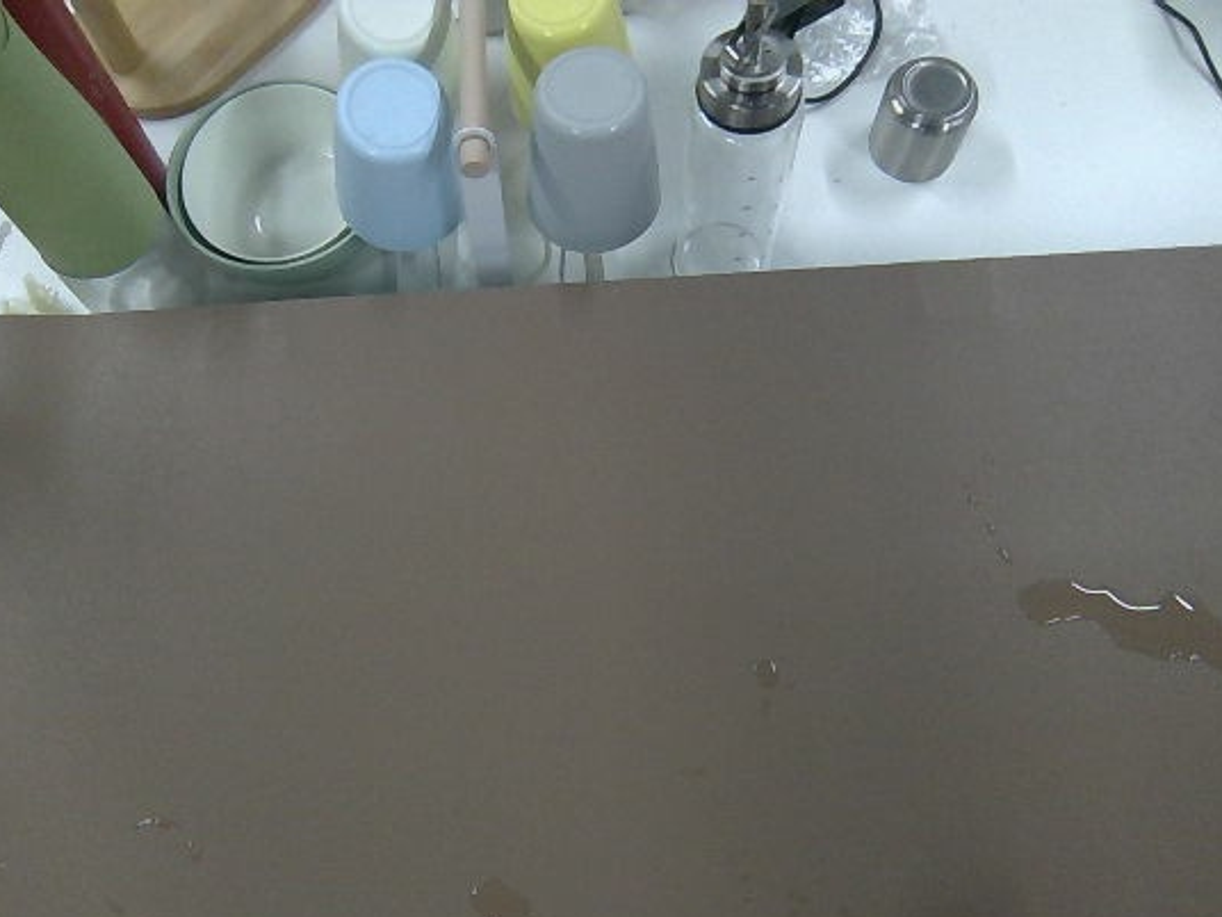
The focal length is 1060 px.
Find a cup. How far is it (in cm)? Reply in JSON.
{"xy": [591, 172], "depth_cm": 53.1}
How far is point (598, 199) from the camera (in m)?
0.548
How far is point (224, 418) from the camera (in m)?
0.536
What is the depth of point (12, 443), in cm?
53.7
